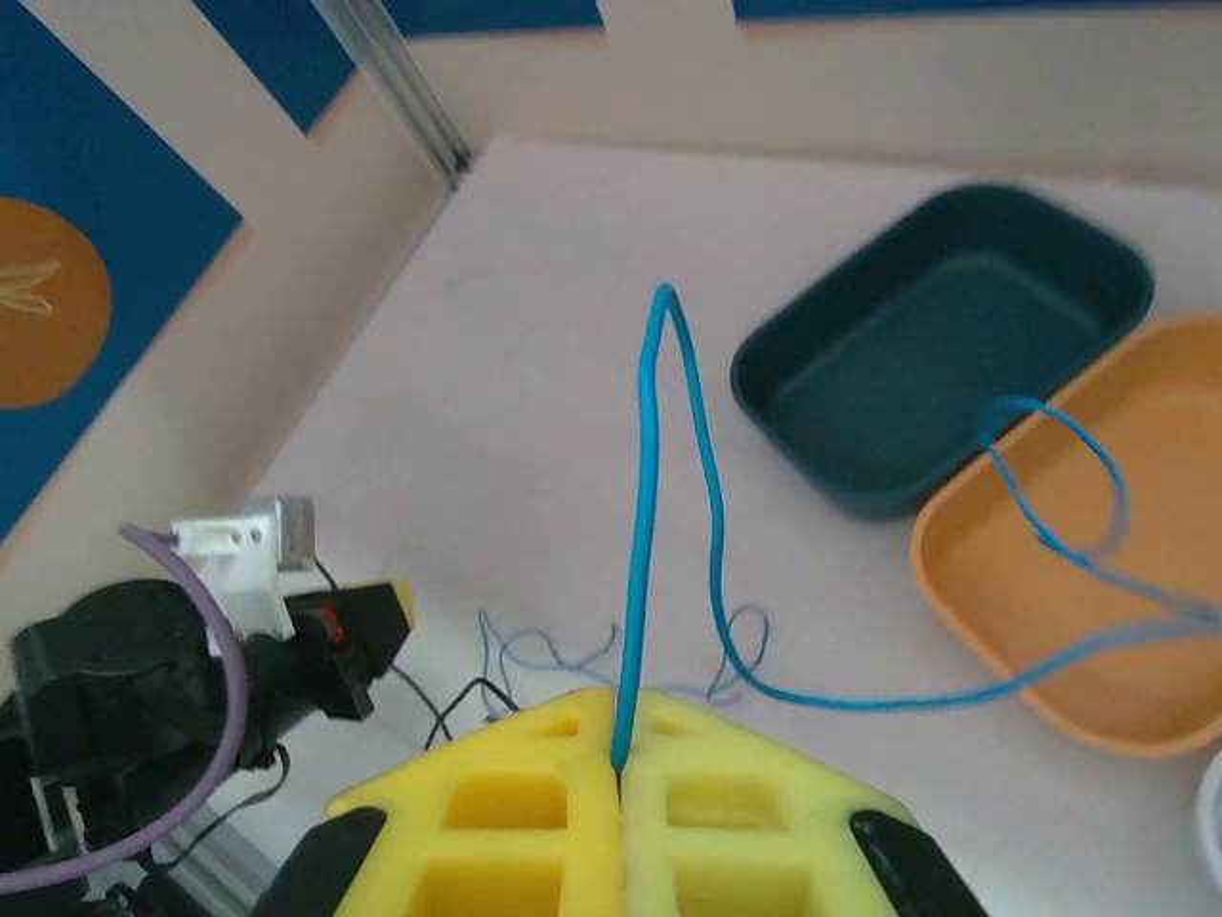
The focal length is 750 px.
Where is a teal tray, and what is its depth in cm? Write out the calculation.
Position in the image: (955, 365)
Opposite edges: (867, 243), (998, 400)
Size in pixels = sqrt((998 - 867)^2 + (400 - 243)^2) = 204 px
Actual size ≈ 13.9 cm
Depth = focal length * actual size / size in pixels = 750 * 13.9 / 204 = 51.1 cm
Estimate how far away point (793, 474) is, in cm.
53.2
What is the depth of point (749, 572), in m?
0.51
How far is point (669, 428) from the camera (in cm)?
58.8
